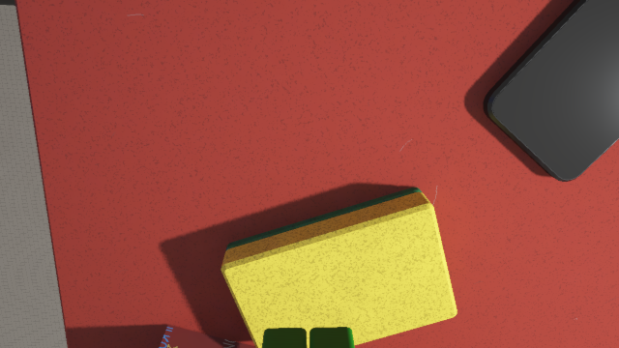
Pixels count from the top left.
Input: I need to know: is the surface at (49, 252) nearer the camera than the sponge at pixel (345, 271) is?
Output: No
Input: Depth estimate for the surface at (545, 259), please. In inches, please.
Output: 9.6
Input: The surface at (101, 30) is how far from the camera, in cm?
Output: 18.8
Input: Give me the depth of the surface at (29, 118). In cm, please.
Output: 106.6
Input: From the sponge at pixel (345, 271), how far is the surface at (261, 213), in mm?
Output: 54
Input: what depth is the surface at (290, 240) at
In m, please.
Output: 0.209
